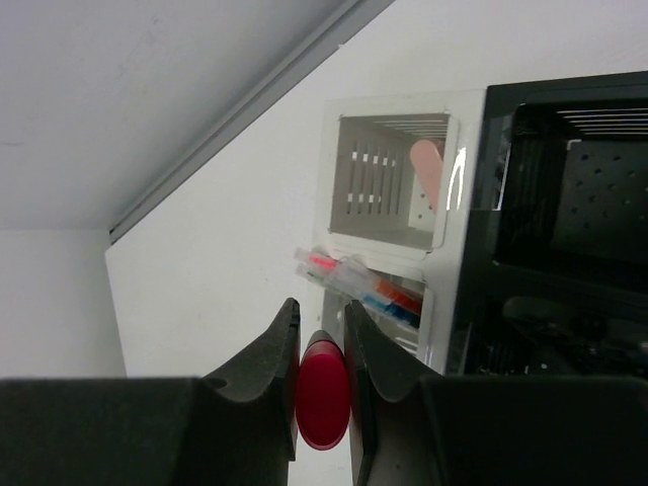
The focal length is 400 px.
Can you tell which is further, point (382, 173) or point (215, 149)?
point (215, 149)

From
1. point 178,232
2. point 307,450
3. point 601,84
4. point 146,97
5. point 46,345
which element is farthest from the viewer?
point 46,345

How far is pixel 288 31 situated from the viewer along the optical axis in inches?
18.41

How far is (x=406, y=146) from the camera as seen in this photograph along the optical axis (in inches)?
12.51

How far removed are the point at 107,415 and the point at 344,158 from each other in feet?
0.789

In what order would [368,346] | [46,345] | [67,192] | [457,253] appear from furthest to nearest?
[46,345], [67,192], [457,253], [368,346]

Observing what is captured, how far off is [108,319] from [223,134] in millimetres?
608

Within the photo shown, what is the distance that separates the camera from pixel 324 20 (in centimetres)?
44.9

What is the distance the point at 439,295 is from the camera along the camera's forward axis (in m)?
0.214

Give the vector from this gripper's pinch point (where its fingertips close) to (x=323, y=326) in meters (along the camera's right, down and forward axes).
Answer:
(-0.002, 0.032, 0.125)

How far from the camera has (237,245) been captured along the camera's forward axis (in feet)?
1.805

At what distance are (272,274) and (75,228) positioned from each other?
26.48 inches

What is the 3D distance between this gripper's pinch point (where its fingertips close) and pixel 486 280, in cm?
9.3

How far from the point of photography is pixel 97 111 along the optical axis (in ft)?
1.743

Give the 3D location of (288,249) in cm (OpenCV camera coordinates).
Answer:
(-4.9, 0.5, 48.1)

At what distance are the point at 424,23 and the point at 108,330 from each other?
3.023 feet

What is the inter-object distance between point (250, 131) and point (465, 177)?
0.377 meters

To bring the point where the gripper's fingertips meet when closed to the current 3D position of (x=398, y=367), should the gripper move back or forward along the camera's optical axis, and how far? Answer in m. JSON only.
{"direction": "back", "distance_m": 0.067}

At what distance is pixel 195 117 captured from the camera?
598 mm

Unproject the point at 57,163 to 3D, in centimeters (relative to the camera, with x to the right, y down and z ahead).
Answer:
(-43.6, -13.2, 63.2)

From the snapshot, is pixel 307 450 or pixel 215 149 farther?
pixel 215 149

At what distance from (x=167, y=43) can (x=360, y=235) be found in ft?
1.164

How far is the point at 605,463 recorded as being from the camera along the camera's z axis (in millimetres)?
30

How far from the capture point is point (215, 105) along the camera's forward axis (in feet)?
1.896

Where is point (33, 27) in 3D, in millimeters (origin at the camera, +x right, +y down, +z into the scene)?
(-291, -215, 388)

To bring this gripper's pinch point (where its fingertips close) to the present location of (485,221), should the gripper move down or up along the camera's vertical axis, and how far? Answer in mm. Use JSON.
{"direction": "up", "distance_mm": 35}

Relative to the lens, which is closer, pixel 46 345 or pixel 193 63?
pixel 193 63
